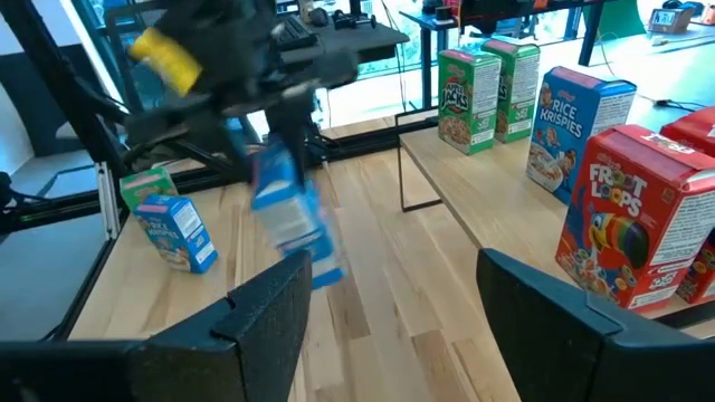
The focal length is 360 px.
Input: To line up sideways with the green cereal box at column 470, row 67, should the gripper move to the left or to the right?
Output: right
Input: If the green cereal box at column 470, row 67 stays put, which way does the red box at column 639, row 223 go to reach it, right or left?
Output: left
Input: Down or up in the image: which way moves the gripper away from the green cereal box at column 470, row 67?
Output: down
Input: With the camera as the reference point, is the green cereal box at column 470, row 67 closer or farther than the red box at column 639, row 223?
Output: farther
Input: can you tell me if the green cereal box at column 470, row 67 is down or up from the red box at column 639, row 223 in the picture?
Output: up
